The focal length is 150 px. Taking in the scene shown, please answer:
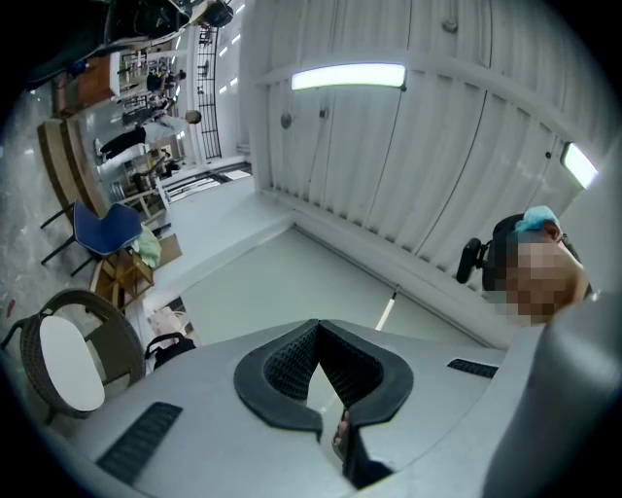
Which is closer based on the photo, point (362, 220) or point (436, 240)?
point (436, 240)

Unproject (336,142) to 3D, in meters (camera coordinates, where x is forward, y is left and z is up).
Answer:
(1.485, -0.250, 1.200)

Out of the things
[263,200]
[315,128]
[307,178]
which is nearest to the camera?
[315,128]

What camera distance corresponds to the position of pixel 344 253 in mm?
1889

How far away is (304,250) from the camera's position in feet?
6.229

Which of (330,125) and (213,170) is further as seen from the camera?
(213,170)

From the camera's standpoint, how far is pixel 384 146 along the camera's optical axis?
3.929 feet

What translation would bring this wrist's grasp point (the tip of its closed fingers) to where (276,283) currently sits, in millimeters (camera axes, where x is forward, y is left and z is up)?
(1381, 415, -344)

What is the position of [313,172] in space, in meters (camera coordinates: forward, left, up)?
(1.923, 0.024, 1.026)

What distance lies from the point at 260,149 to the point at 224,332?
2702 mm

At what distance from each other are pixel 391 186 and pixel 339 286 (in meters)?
1.192

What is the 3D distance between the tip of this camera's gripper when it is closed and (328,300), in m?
1.372

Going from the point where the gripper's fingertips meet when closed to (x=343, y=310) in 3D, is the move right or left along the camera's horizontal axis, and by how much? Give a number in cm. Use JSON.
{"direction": "right", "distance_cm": 26.2}

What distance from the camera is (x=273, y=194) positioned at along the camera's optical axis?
2.489 metres

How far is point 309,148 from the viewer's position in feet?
5.751

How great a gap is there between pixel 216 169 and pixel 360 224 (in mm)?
6876

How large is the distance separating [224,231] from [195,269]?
24.87 inches

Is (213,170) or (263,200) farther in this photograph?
(213,170)

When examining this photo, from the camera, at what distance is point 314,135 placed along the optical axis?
1.602 meters

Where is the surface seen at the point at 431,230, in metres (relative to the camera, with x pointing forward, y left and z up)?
(1.283, -1.212, 0.165)

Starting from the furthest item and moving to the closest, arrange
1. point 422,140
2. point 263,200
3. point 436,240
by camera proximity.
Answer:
1. point 263,200
2. point 436,240
3. point 422,140

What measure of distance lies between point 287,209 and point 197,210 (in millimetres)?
1644

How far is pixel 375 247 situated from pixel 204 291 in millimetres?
1949

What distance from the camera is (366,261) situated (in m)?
1.733

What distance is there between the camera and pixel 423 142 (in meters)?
0.950

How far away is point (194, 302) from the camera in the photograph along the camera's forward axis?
1.201 metres

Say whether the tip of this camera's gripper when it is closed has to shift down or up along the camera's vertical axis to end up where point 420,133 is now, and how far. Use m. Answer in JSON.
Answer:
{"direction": "up", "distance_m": 1.035}
